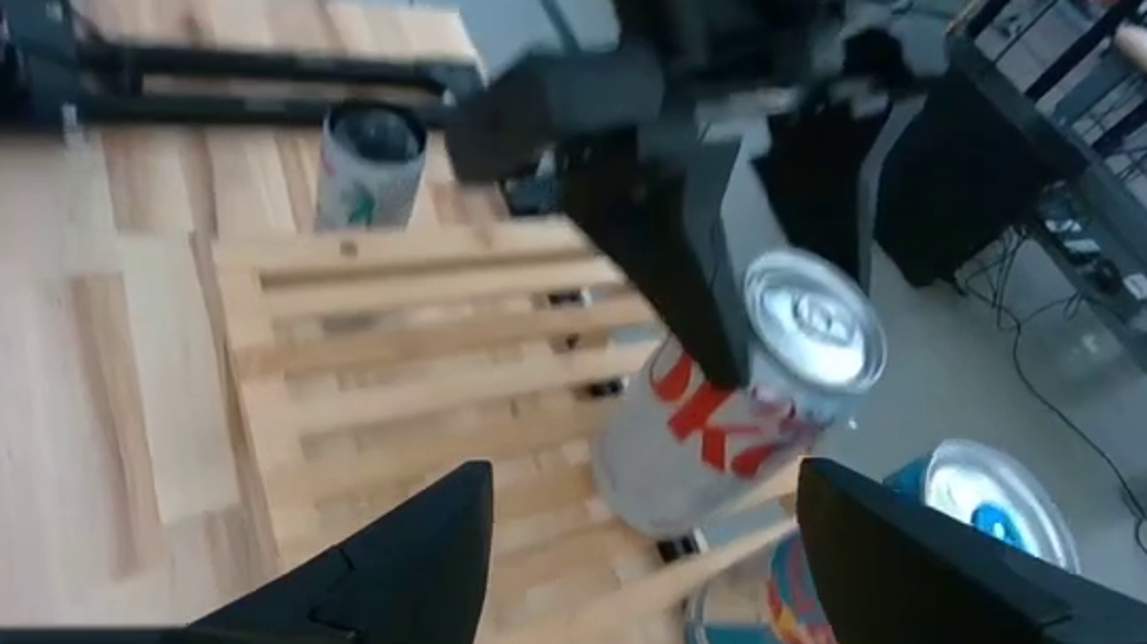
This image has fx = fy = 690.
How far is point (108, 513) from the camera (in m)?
0.370
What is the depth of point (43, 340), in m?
0.404
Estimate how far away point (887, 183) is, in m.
2.255
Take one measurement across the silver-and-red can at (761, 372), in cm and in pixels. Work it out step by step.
Real span ≈ 12.3 cm
Opposite edges: (610, 507), (857, 288)
Apparent span = √((857 − 610)² + (507 − 288)²) = 330 px
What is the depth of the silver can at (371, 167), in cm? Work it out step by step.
Real span ≈ 5.2 cm
Opposite edges: (322, 164), (419, 171)
Apparent span = √((419 − 322)² + (171 − 164)²) = 97 px
Distance from the camera = focal length × real span ÷ apparent span = 690 × 5.2 ÷ 97 = 37.0 cm
